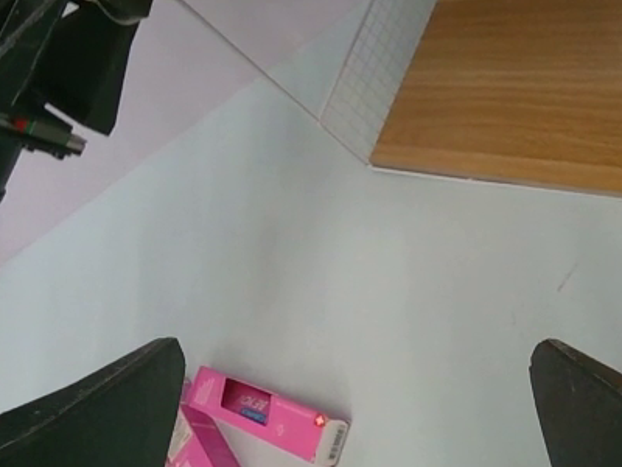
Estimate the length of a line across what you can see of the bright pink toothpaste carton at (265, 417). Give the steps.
Physical size ~ 3.7 cm
Endpoints: (258, 438), (275, 394)
Size in pixels = sqrt((275 - 258)**2 + (438 - 394)**2) = 47 px
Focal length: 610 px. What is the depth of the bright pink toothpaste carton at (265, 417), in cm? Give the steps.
Depth = focal length * physical size / size in pixels = 610 * 3.7 / 47 = 48.0 cm
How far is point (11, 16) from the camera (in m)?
0.275
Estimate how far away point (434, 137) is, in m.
0.511
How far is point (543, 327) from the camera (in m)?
0.415
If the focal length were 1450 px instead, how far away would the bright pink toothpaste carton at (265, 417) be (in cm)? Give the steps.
Depth = focal length * physical size / size in pixels = 1450 * 3.7 / 47 = 114.1 cm
